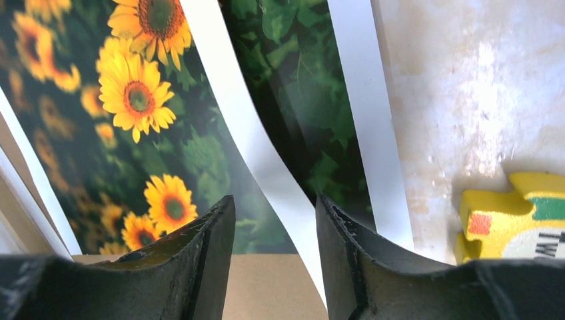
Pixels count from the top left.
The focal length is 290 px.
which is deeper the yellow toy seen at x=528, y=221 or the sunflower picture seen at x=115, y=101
sunflower picture
